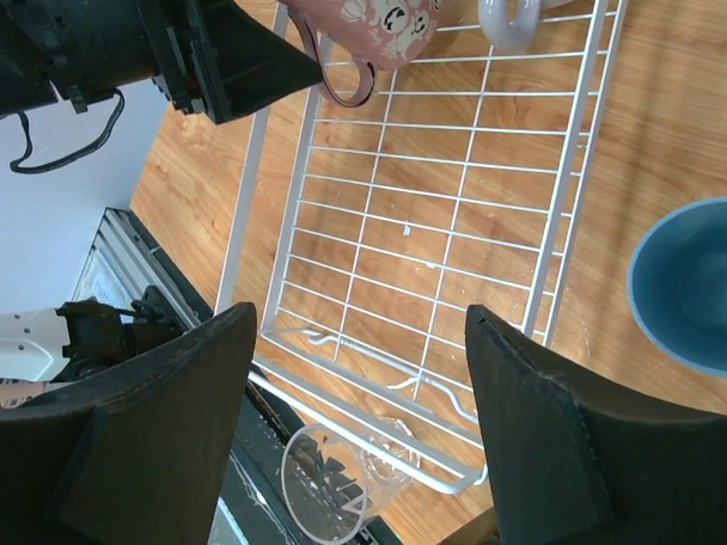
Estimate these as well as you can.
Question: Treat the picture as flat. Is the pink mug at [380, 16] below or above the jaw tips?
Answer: Above.

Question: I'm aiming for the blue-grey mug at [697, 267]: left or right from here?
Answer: Right.

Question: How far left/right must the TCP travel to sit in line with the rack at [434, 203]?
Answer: Right by 55 mm.

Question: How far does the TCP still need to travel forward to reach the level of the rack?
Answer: 218 mm.

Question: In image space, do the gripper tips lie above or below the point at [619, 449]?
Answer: Above.

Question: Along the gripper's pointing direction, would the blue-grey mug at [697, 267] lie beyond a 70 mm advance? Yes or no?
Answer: Yes.

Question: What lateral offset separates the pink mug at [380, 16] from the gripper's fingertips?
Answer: Right by 7 mm.

